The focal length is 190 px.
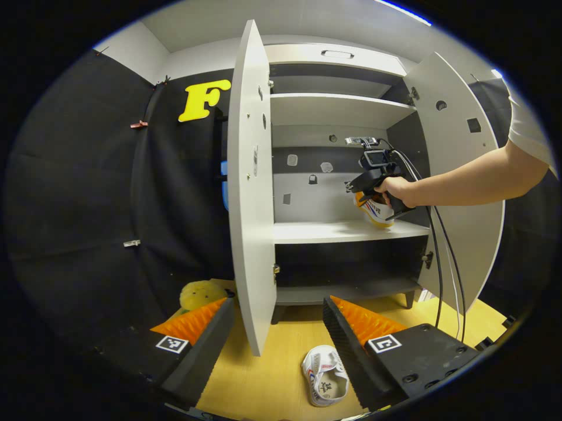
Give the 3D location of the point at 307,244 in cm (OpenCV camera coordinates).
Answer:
(10.2, 14.8, 69.9)

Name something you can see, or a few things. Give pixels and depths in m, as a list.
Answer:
- yellow plush toy [199, 293]: 0.525 m
- shelf [338, 232]: 0.496 m
- striped shoe [377, 213]: 0.470 m

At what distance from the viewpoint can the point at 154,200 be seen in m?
0.800

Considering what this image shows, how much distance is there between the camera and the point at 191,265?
843mm

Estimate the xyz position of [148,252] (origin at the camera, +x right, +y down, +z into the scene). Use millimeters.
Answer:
(-713, 259, 804)

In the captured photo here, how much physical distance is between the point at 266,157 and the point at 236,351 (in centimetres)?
56.2

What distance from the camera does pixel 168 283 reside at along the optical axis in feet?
2.758

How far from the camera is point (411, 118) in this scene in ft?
1.397

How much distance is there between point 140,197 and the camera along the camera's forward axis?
0.770m

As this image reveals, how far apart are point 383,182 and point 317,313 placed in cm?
50.5

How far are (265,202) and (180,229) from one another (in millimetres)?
669

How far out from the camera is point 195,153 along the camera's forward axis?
0.793 m

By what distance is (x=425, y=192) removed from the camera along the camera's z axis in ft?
0.918

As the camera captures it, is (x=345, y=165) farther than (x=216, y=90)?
No

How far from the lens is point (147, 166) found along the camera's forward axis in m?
0.779

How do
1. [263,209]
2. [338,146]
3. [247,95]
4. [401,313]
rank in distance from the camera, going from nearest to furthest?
1. [247,95]
2. [263,209]
3. [401,313]
4. [338,146]

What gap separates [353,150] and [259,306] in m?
0.681

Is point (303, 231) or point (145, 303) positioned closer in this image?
point (303, 231)
